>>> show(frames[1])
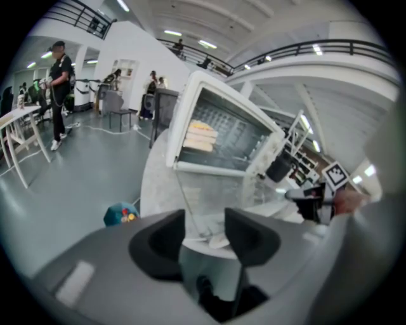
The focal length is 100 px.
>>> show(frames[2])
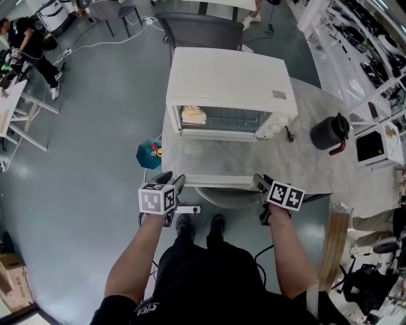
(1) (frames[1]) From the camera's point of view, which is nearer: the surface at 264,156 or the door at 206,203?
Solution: The door at 206,203
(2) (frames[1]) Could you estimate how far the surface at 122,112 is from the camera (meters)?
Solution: 1.377 meters
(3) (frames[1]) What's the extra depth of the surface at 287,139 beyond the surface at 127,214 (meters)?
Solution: 0.737 meters
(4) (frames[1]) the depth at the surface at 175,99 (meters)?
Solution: 0.624 meters
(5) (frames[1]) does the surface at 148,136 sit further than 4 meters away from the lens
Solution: No
